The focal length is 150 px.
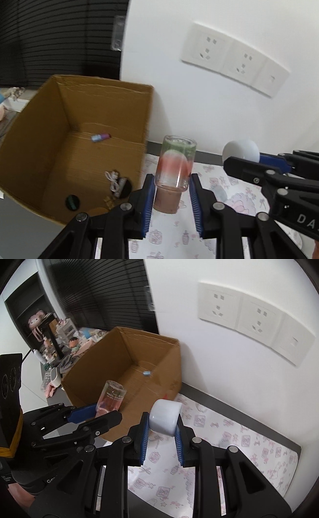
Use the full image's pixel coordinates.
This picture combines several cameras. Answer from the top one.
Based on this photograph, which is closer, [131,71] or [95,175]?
[131,71]

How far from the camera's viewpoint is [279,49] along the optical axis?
0.206 metres

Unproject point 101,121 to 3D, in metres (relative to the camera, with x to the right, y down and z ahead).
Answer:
(-0.166, -0.026, 0.410)

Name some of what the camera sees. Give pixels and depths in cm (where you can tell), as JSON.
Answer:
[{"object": "glass bottle", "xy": [175, 170]}, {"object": "open box", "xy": [100, 124], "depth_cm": 42.1}, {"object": "cable", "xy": [111, 180]}]

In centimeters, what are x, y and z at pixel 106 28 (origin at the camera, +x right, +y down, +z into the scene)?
(-12.4, -23.3, 27.2)

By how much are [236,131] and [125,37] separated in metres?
0.380

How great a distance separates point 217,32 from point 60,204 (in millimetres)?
524

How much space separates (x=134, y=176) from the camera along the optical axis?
38.6cm

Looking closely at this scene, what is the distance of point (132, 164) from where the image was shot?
0.409 m

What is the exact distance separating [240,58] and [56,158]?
0.539 m

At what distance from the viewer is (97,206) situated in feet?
1.018

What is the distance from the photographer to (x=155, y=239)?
29.2cm

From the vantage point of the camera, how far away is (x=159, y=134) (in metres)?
0.458

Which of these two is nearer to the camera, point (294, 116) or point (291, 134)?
point (294, 116)

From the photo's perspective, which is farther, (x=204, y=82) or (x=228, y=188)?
(x=228, y=188)

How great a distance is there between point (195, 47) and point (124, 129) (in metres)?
0.286

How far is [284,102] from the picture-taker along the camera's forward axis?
298 mm

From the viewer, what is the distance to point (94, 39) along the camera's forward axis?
292 mm
